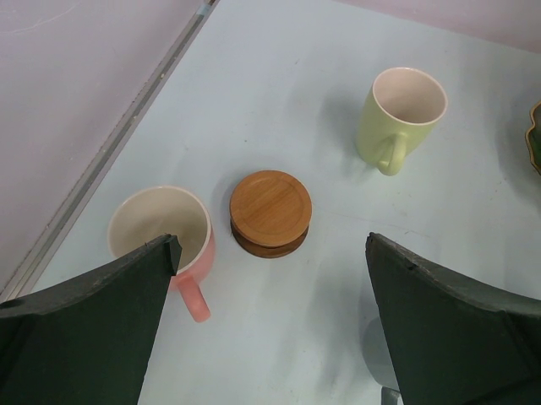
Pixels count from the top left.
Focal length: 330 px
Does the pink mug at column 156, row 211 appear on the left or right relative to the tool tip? left
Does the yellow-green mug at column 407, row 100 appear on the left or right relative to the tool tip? right
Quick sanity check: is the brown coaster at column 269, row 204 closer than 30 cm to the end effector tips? yes
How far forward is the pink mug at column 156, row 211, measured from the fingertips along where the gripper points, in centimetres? 10.8 cm
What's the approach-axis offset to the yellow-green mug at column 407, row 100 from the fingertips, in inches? 10.3 in
